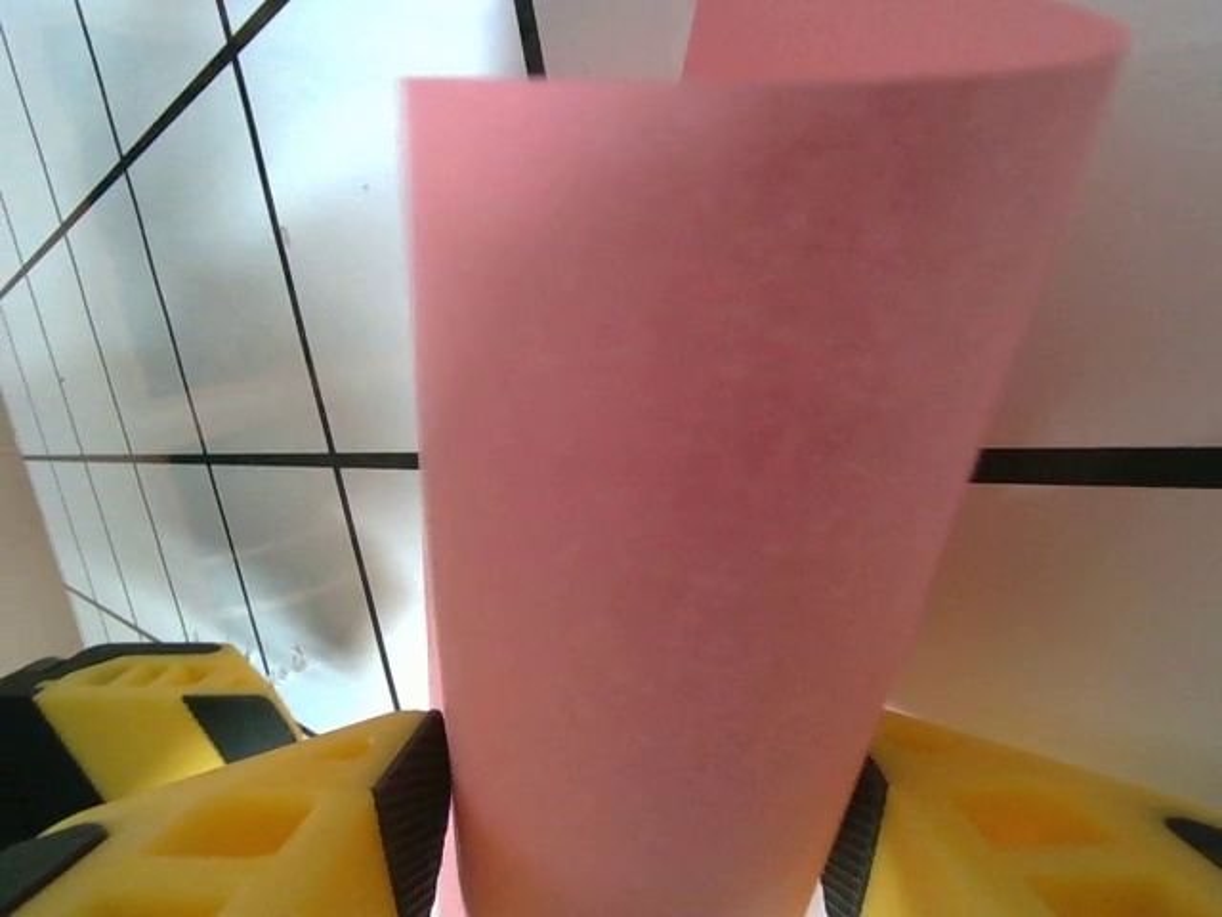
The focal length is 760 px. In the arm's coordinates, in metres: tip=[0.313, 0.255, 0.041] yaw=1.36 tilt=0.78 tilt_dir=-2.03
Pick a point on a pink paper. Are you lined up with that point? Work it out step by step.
Pink paper: at (722, 300)
Going straight down, the gripper lands at: (627, 745)
Offset right in the picture ≈ 0.024 m
Offset up in the picture ≈ 0.056 m
Picture right, in the arm's axes = (cos(yaw), sin(yaw)) = (cos(1.36), sin(1.36)) = (0.209, 0.978)
Picture up, in the arm's axes = (-sin(yaw), cos(yaw)) = (-0.978, 0.209)
Move = offset right * picture right + offset up * picture up = 0.024 * (0.209, 0.978) + 0.056 * (-0.978, 0.209) = (-0.050, 0.035) m
Goal = tip + move = (0.313, 0.255) + (-0.050, 0.035) = (0.263, 0.290) m
Distance to move = sqrt((-0.050)^2 + 0.035^2) = 0.061 m
Lined up (within 0.02 m)? 0.061 >= 0.02, so no
